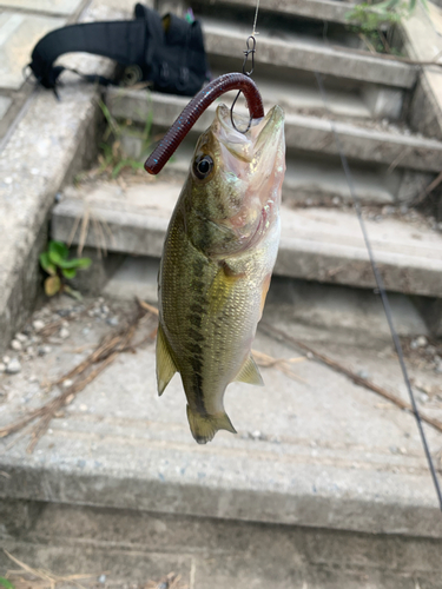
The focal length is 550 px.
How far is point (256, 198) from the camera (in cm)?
37.4
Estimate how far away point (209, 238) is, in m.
0.370
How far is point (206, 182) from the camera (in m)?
0.364
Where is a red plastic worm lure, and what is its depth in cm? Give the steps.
Location: (198, 111)
Endpoints: (144, 165), (250, 79)
Size in pixels = sqrt((250 - 144)^2 + (165 - 79)^2) = 136 px
Physical size ≈ 7.7 cm
Depth = focal length * physical size / size in pixels = 550 * 7.7 / 136 = 31.1 cm
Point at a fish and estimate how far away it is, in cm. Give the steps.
Location: (219, 263)
Endpoints: (193, 437), (245, 119)
Size in pixels = sqrt((245 - 193)^2 + (437 - 119)^2) = 322 px
Physical size ≈ 22.0 cm
Depth = focal length * physical size / size in pixels = 550 * 22.0 / 322 = 37.6 cm
